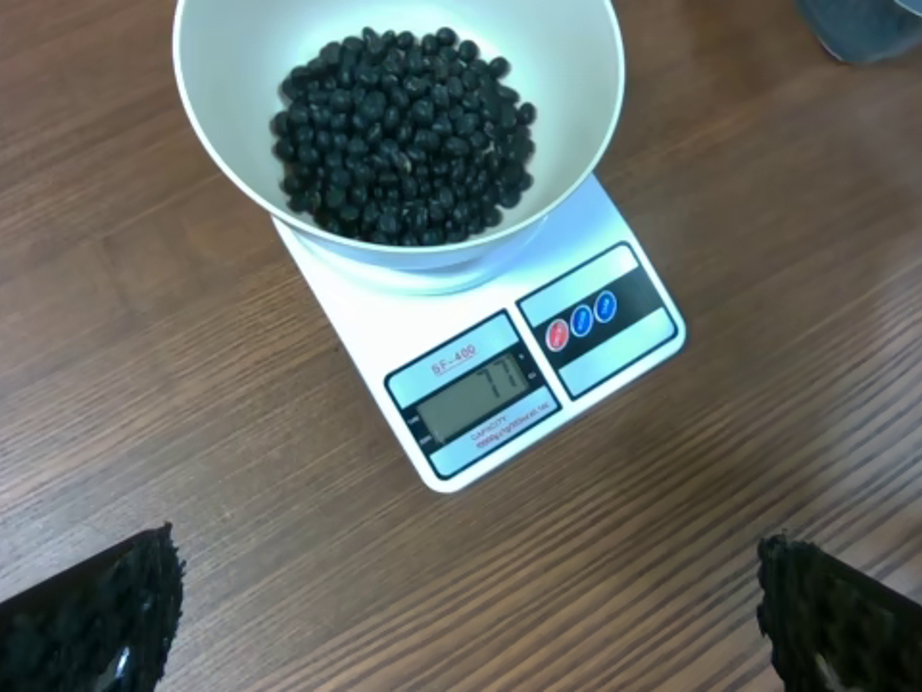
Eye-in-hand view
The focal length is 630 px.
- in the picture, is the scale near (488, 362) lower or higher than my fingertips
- Higher.
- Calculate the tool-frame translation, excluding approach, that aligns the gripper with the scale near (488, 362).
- Right: 0.3 centimeters / down: 6.3 centimeters.
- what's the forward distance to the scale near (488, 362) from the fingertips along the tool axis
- Roughly 19.1 centimeters.
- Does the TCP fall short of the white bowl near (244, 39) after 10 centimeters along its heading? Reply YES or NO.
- YES.
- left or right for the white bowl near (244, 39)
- Left.
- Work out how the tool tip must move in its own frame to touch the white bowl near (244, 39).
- Left: 9.9 centimeters / up: 7.4 centimeters / forward: 21.7 centimeters.
